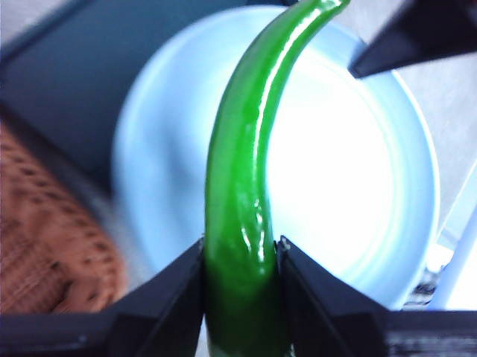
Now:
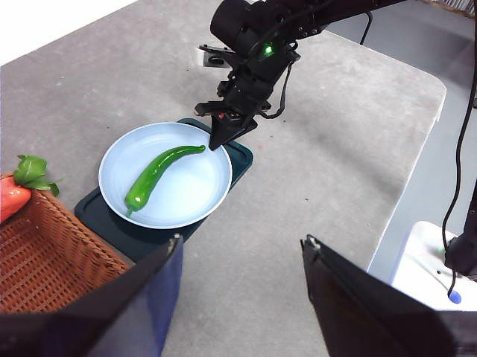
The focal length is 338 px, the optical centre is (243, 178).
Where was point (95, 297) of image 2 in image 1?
on the gripper
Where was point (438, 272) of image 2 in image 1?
out of view
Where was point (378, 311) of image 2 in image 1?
on the gripper
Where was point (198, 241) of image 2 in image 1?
hidden
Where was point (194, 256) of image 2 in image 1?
hidden
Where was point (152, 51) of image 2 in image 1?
out of view
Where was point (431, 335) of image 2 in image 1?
on the gripper
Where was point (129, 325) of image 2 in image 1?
on the gripper
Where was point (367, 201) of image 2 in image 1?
[460, 115]
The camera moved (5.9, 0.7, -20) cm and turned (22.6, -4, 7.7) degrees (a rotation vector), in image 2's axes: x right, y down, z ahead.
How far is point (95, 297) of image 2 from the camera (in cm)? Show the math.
Match in image 1: it moves with the camera, so can't triangulate
Depth by eye ≈ 8.5 cm
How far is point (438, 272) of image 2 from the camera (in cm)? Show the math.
Match in image 1: out of view, so can't triangulate
Depth by eye ≈ 48.6 cm
